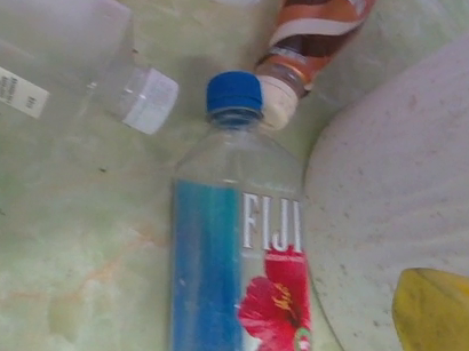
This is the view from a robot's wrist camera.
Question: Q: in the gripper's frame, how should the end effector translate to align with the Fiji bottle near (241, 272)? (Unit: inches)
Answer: 1.0 in right and 2.9 in down

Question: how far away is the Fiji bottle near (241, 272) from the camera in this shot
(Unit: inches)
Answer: 7.4 in

